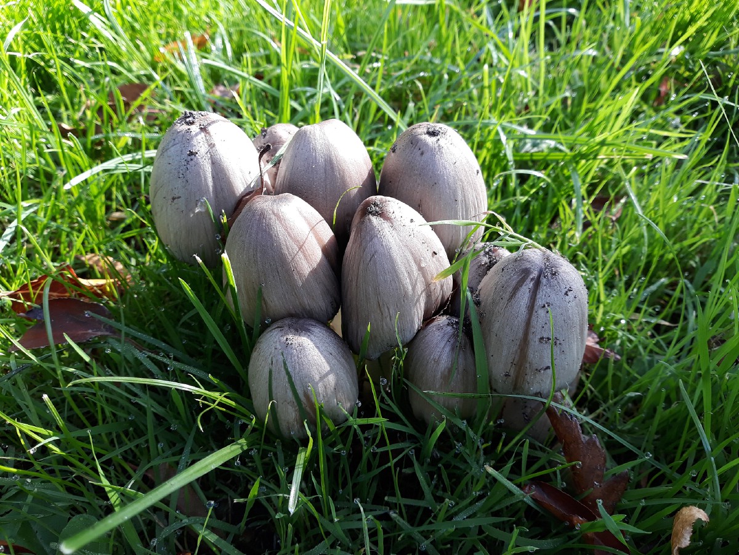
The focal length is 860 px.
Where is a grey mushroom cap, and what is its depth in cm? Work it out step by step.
Location: (390, 275)
Edges: (377, 356), (399, 201)
Size in the image = √((399 − 377)² + (356 − 201)²) = 157 px
True size ≈ 5.2 cm
Depth = focal length × true size / size in the image = 860 × 5.2 / 157 = 28.5 cm
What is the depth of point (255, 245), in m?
0.28
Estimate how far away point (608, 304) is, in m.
0.35
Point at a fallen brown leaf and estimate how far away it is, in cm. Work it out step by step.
Location: (587, 463)
Edges: (551, 404), (614, 507)
Size in the image = √((614 − 551)² + (507 − 404)²) = 121 px
True size ≈ 4.0 cm
Depth = focal length × true size / size in the image = 860 × 4.0 / 121 = 28.4 cm
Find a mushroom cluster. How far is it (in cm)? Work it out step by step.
Location: (365, 269)
Edges: (155, 168), (577, 369)
Size in the image = √((577 − 155)² + (369 − 168)²) = 467 px
True size ≈ 15.6 cm
Depth = focal length × true size / size in the image = 860 × 15.6 / 467 = 28.7 cm
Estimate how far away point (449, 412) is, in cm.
28.9
